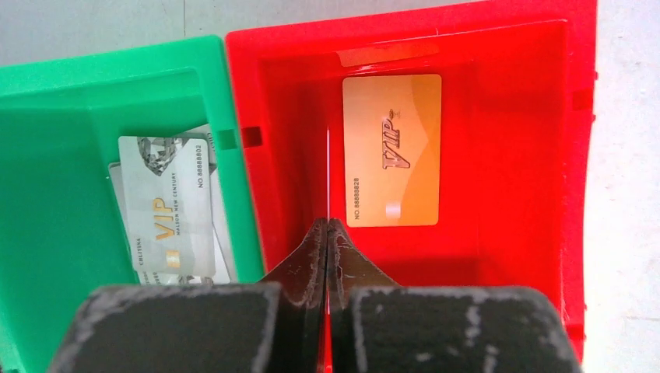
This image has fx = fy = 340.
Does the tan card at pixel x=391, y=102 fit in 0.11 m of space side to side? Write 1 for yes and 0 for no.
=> 1
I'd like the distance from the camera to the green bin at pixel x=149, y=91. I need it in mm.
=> 179 mm
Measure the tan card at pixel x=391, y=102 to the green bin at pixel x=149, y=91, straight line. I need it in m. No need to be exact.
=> 0.13 m
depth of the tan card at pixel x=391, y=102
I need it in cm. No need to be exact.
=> 18 cm
